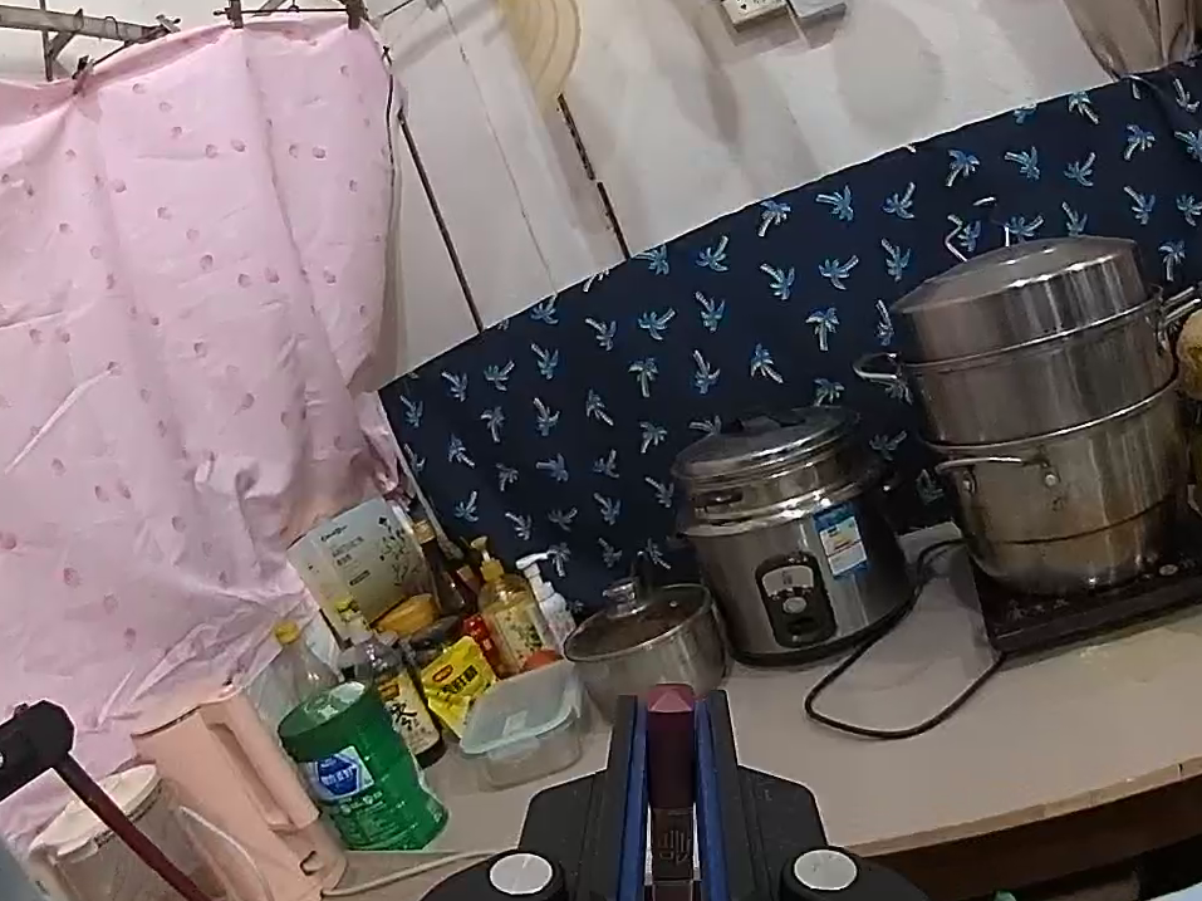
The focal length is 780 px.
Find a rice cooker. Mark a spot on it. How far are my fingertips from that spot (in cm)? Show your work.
Where the fingertips would meet: pixel (680, 743), depth ≈ 12.9 cm
Rice cooker: pixel (790, 532), depth ≈ 83.2 cm
Forward = object depth − fingertip depth = 83.2 − 12.9 = 70.3 cm
Right of the fingertips ≈ 12.5 cm
Down from the fingertips ≈ -3.3 cm
Straight-line distance = √(forward² + right² + down²) = √(70.3² + 12.5² + (-3.3)²) = 71.5 cm
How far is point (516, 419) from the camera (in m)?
1.195
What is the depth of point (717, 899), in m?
0.073
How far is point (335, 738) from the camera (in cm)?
73.2
